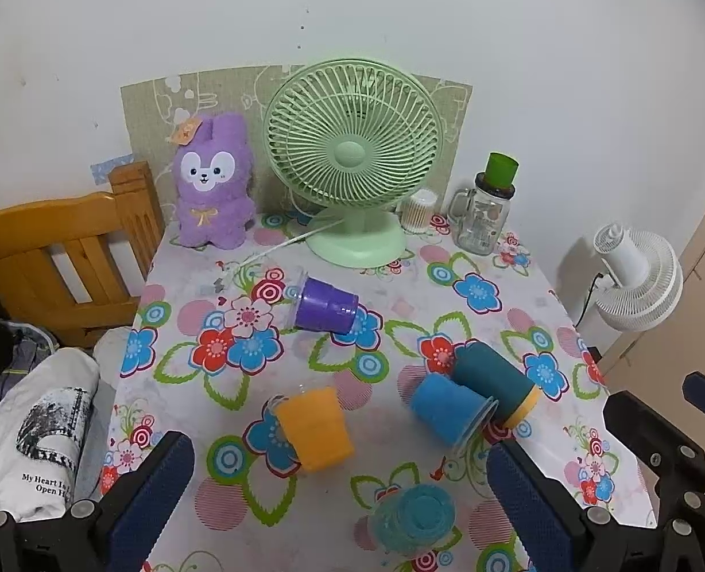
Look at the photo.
Q1. What is the depth value of the wooden chair seen at x=48, y=255?
A1. 56.3 centimetres.

Q2. Given 29 centimetres, is the green desk fan seen at x=352, y=158 nearer the camera than that?
A2. Nope.

Q3. Estimate the camera's range to the purple cup seen at x=326, y=307.
A3. 42.7 centimetres.

Q4. camera to the orange cup seen at x=315, y=427 distance pls
A4. 31.0 centimetres.

Q5. From the camera's point of view, is the blue cup seen at x=450, y=407 or the purple plush bunny seen at x=215, y=181 farther away?
A5. The purple plush bunny.

Q6. Between the green lid seen at x=501, y=171 and the white floor fan seen at x=636, y=284, which is at greater depth?
A6. The white floor fan.

Q7. Is the point at x=80, y=511 or is the point at x=168, y=371 the farther one from the camera?
A7. The point at x=168, y=371.

Q8. Could you figure out which of the dark teal cup seen at x=493, y=381 and the point at x=316, y=281 is farther away?
A8. The point at x=316, y=281.

